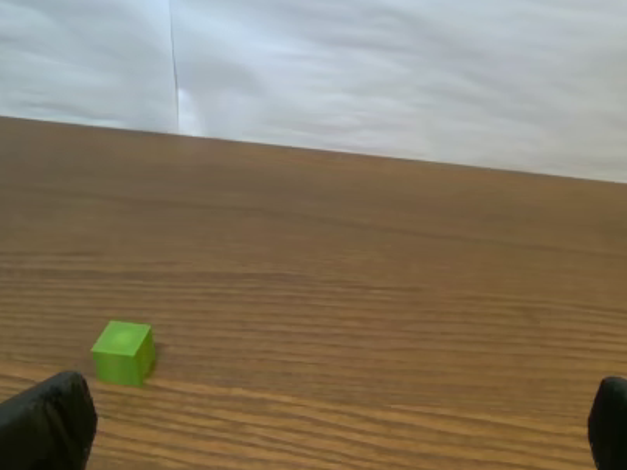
Input: How far does the point at (571, 380) lie from the point of view of this shot? No need to be exact.
Output: 327 millimetres
Input: If you measured from the camera, would the point at (568, 194) or the green cube located at (124, 352) be closer?
Output: the green cube located at (124, 352)
Input: For this photo, is the white backdrop located at (497, 56) or the point at (385, 345) closer to the camera?
Output: the point at (385, 345)
Input: How much distance lies between the green cube located at (124, 352) and the white backdrop located at (497, 56), point to point? No need to be exact.
Output: 476 millimetres
Input: Please tell me the depth of the point at (96, 75) as seen from the camera. No need to be exact.
Output: 618 millimetres
